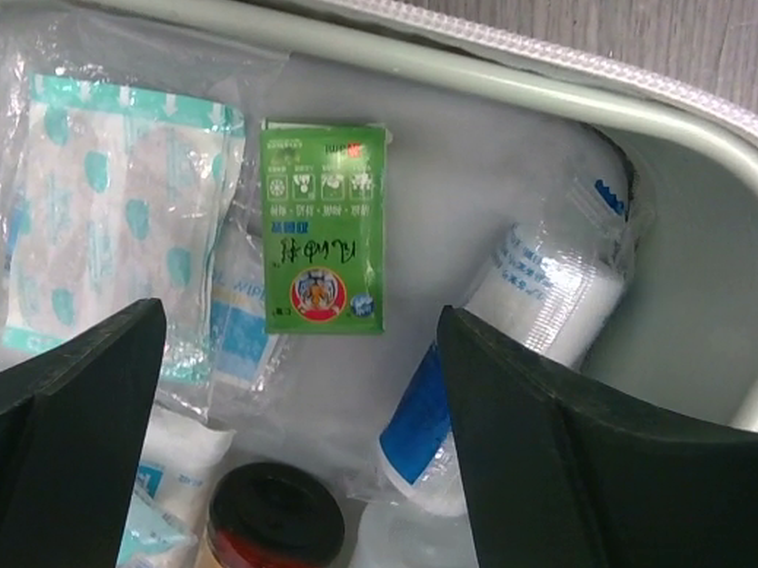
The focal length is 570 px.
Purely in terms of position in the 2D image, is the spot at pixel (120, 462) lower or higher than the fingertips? Lower.
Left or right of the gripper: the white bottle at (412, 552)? right
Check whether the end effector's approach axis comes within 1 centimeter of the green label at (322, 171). No.
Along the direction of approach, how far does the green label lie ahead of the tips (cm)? 2.9
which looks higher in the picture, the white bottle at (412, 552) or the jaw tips The jaw tips.
